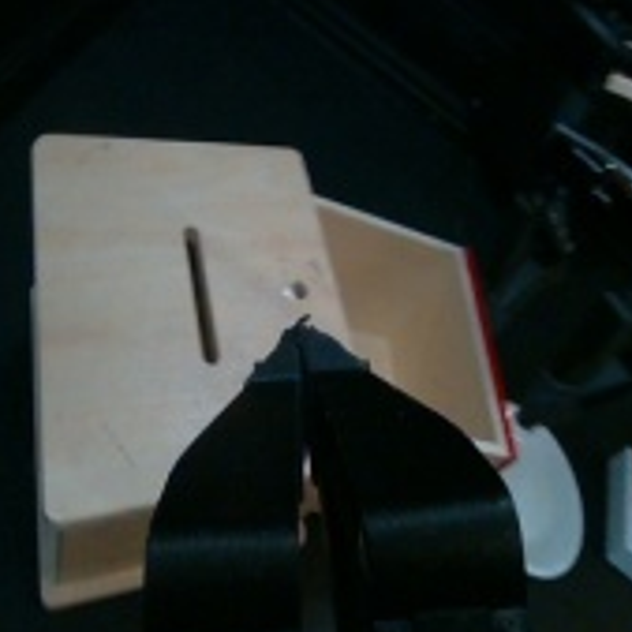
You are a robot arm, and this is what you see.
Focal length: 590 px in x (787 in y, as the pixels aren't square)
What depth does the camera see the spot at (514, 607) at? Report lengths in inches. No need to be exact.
3 in from the camera.
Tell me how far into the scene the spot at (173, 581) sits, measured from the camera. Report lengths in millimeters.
It's 71 mm away.
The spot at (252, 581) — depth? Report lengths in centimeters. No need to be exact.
Around 7 cm.
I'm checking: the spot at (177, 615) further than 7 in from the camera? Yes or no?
No.
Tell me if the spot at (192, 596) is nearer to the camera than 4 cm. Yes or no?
No.
